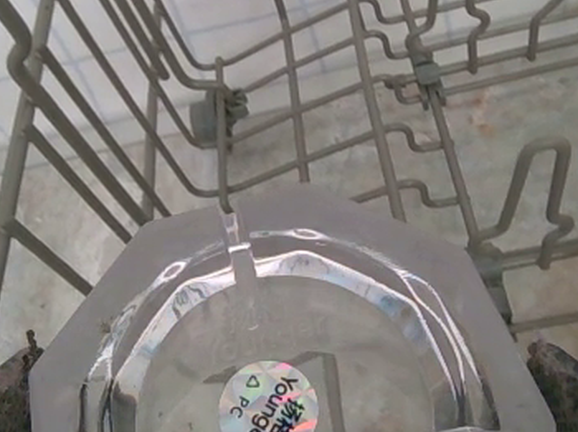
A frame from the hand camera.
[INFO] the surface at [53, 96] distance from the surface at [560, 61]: 30.1 cm
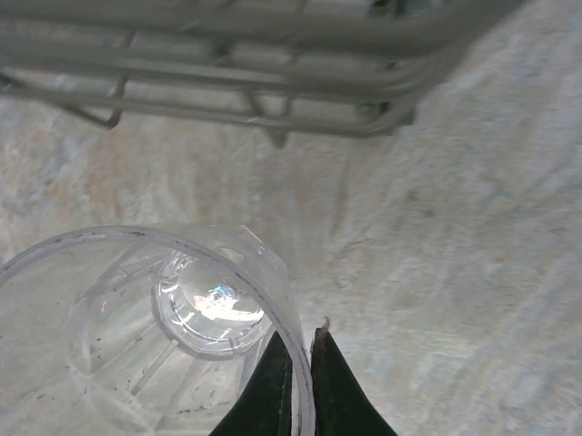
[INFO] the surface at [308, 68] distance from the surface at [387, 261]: 12.1 cm
